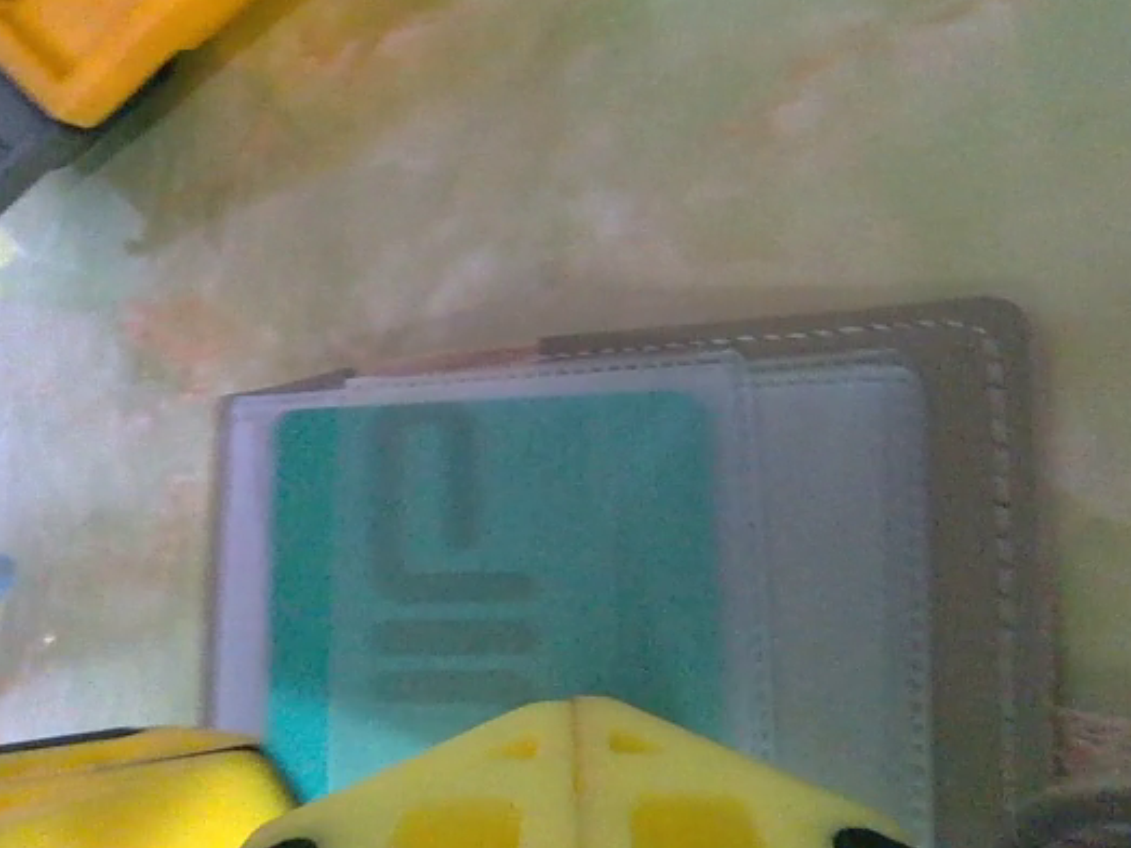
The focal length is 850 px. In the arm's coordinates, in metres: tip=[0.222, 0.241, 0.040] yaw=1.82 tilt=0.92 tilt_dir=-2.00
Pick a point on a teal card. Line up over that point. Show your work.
Teal card: pixel (483, 559)
Where the gripper would land: (651, 721)
Error right in the picture ≈ -0.026 m
Error up in the picture ≈ 0.019 m
Picture right, in the arm's axes = (cos(yaw), sin(yaw)) = (cos(1.82), sin(1.82)) = (-0.247, 0.969)
Picture up, in the arm's axes = (-sin(yaw), cos(yaw)) = (-0.969, -0.247)
Move = error right · picture right + error up · picture up = -0.026 · (-0.247, 0.969) + 0.019 · (-0.969, -0.247) = (-0.012, -0.030) m
Goal = tip + move = (0.222, 0.241) + (-0.012, -0.030) = (0.210, 0.211) m
Length of the move = √((-0.012)² + (-0.030)²) = 0.032 m
Already lined up (within 0.02 m)? 0.032 ≥ 0.02, so no
